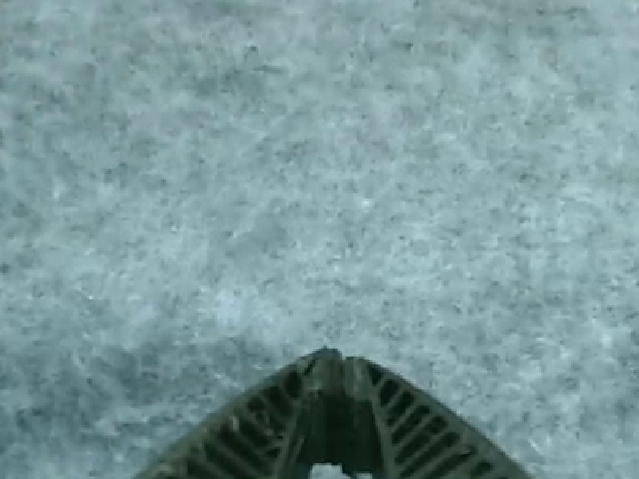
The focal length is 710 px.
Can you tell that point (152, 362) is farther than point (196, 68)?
No

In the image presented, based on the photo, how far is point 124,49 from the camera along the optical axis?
17.0cm

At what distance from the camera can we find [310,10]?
17.3 cm

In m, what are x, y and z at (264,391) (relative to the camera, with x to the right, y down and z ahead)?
(-0.008, 0.023, 0.111)

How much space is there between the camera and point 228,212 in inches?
6.23

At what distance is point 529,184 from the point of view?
0.159 metres

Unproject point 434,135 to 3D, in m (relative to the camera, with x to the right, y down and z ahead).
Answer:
(0.027, -0.024, 0.163)

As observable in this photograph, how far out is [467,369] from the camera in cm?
14.8

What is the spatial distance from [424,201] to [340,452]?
6.4 centimetres

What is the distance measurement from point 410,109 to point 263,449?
9.3cm

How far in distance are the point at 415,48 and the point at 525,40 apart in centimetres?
2.8

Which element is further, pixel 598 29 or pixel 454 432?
pixel 598 29

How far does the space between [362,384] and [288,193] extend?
57 millimetres

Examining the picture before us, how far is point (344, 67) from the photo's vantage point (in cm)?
16.9

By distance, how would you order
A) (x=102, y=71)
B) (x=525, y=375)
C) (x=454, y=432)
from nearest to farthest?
(x=454, y=432), (x=525, y=375), (x=102, y=71)

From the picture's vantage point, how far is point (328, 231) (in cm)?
15.7

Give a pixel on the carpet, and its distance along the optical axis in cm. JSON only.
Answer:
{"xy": [499, 94], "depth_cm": 16.7}

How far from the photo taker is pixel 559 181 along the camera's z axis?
0.159 m
